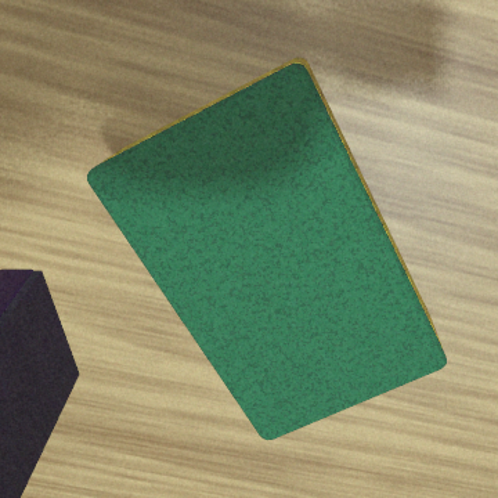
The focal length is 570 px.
I want to know how far the point at (158, 433) is from the camera. Tell me briefly.
Answer: 24 centimetres.
I want to know how far the sponge is from the camera. Tell me briefly.
Answer: 18 centimetres.
I want to know how far the point at (325, 291) is from the camera. Tell me briefly.
Answer: 18 centimetres.
Would a move to the left bring the gripper in line with the sponge?
Answer: Yes.
Which way must you shift to be aligned with the point at (158, 433): left or right? Tell me briefly.
Answer: Going by the photo, left.
Within 3 centimetres, is the end effector aimed at the point at (325, 291)?
Answer: No.
